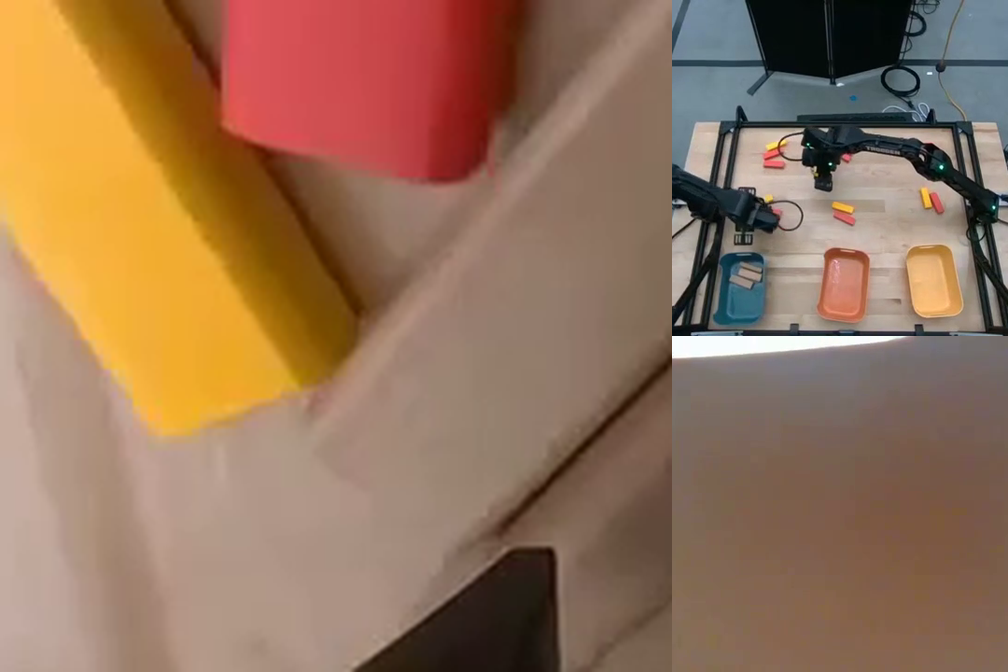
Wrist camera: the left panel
Tell me the distance from the viewpoint to the spot at [13, 157]. Give it in m. Number only.
Answer:
0.131
For the log: distance between the spot at [238, 230] and the spot at [13, 157], in m? Number only.
Answer:
0.023
Given 0.24 m, is the spot at [658, 205] nearer the camera than that? True or false?
Answer:
True.
What depth would a depth sensor at the camera report for the spot at [433, 471], in m? Number only.
Answer:
0.133
Say whether the spot at [300, 101] is located less than 0.08 m from the camera that shot this. True or false?
Answer:
False.
What is the depth value of the spot at [300, 574], in m? Number only.
Answer:
0.161
please estimate depth for the spot at [238, 230]
Give it in m. Number only.
Answer:
0.129
Let me know the depth of the spot at [511, 452]. Give it in m. Number only.
Answer:
0.128
